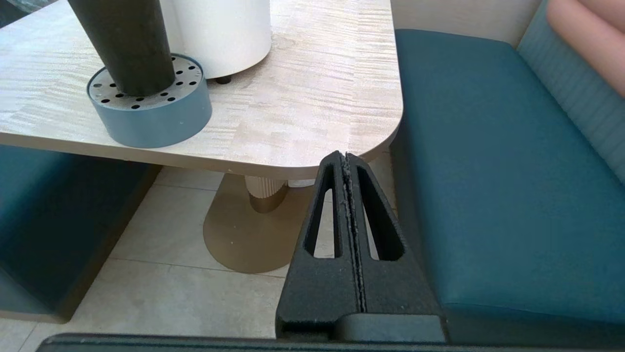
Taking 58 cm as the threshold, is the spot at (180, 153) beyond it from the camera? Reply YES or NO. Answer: NO
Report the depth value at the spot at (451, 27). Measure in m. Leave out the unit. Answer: 1.355
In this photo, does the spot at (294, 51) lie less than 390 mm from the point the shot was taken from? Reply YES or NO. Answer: NO
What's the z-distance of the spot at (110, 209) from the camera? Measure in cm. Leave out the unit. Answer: 93.0
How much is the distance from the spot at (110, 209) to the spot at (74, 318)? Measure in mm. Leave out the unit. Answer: 305
